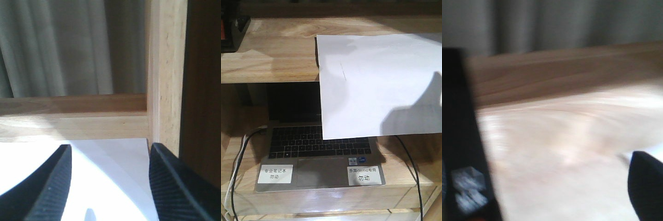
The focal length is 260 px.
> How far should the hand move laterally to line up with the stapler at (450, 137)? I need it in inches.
left: 2.3
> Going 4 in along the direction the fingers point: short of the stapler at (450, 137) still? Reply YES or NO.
NO
